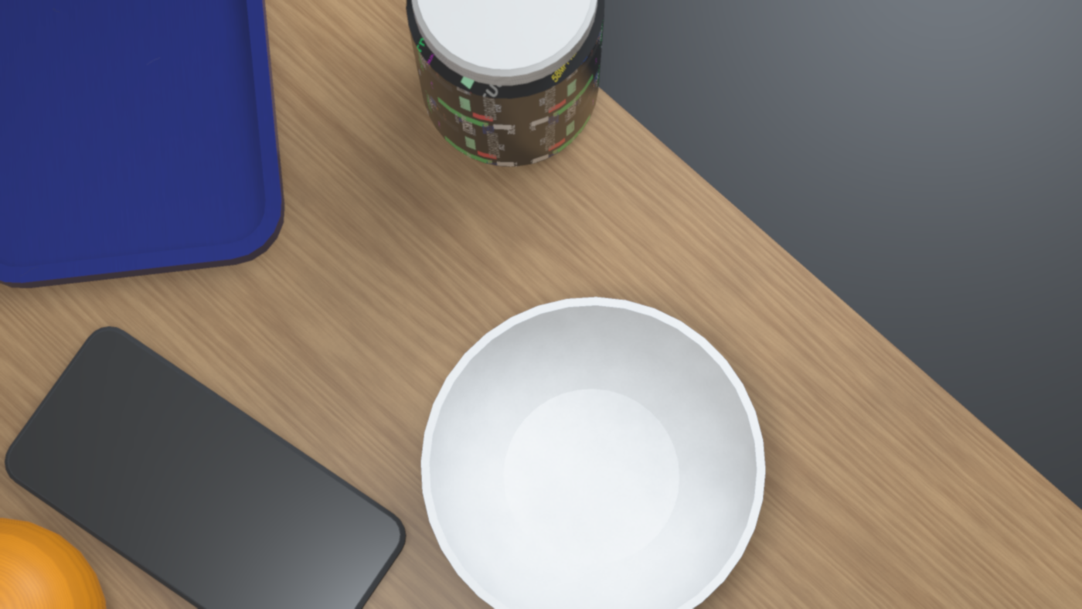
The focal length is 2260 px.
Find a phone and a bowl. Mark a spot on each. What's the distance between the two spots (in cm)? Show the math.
Phone: at (198, 488), depth ≈ 85.8 cm
Bowl: at (593, 461), depth ≈ 86.3 cm
Gap in the image plane ≈ 15.0 cm
Depth gap = 86.3 − 85.8 = 0.5 cm
Distance = √(gap in the image plane² + depth gap²) = √(15.0² + 0.5²) = 15.0 cm
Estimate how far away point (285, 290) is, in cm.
88.0
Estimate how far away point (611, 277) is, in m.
0.880
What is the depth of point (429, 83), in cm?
82.0
